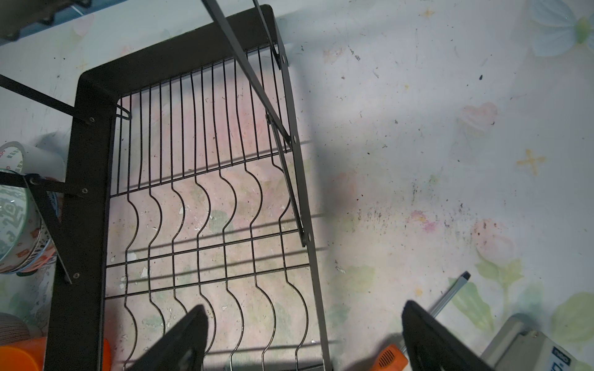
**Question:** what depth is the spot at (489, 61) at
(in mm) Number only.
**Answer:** 248

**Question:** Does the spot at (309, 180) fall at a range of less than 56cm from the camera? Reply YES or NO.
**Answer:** YES

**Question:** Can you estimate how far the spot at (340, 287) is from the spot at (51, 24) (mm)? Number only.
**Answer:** 777

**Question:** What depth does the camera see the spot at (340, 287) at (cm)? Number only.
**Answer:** 23.6

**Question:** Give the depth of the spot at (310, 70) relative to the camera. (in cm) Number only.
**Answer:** 29.4

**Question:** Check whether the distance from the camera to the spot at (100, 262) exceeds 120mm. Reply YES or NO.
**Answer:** YES

